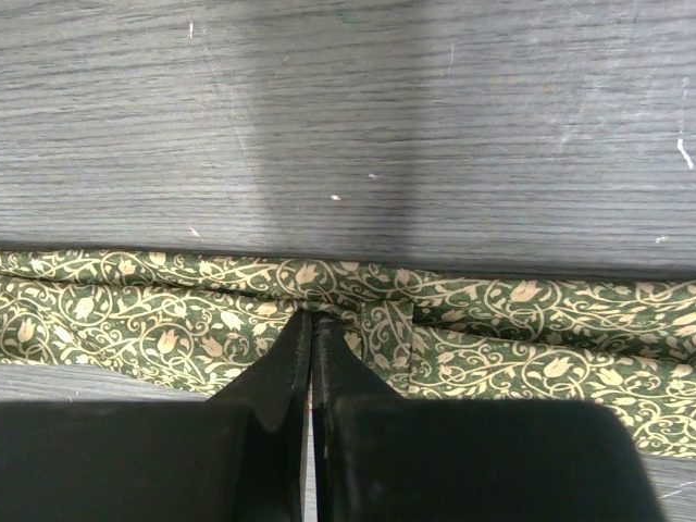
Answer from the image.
[request] dist the surface at (81, 140) to the surface at (427, 320) in millimeters?
[reply] 109mm or so.
[request] The surface at (22, 289) vs the surface at (474, 201): how much deeper into the scene is the first in millimeters?
[reply] 36mm, approximately.
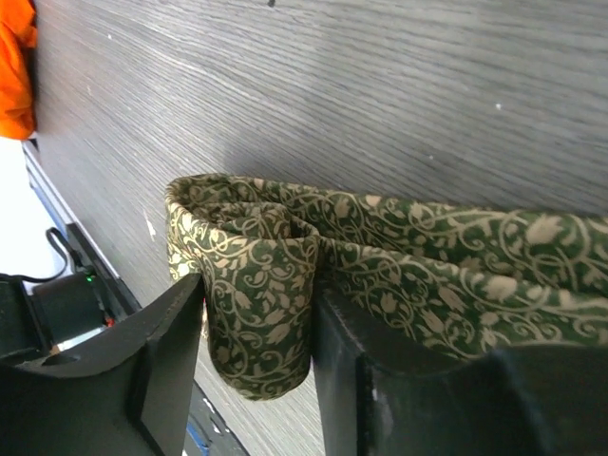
[request] dist the surface at (175, 395) to the surface at (591, 118) in millimeters?
[reply] 113mm or so.
[request] The surface at (26, 118) vs the surface at (109, 227): how much deeper into the scene is the first in millimeters?
[reply] 80mm, approximately.
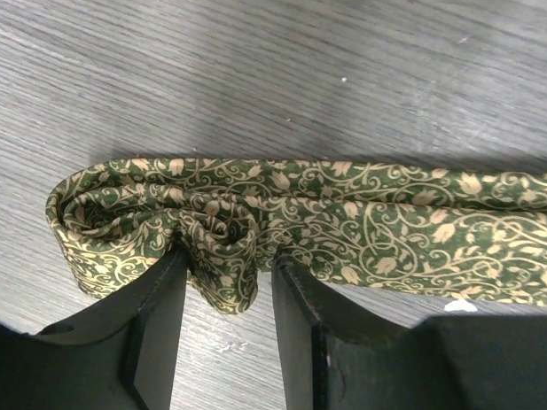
[request] dist the surface at (123, 357) to the surface at (497, 184) in millimeters?
[reply] 112mm or so.
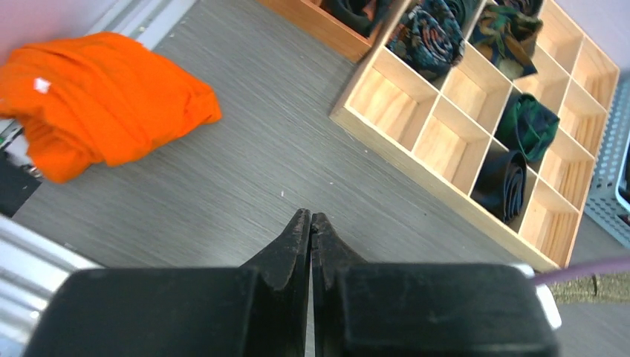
[request] dist the surface at (380, 53) to the surface at (88, 191) in millimeters?
[reply] 394mm or so.
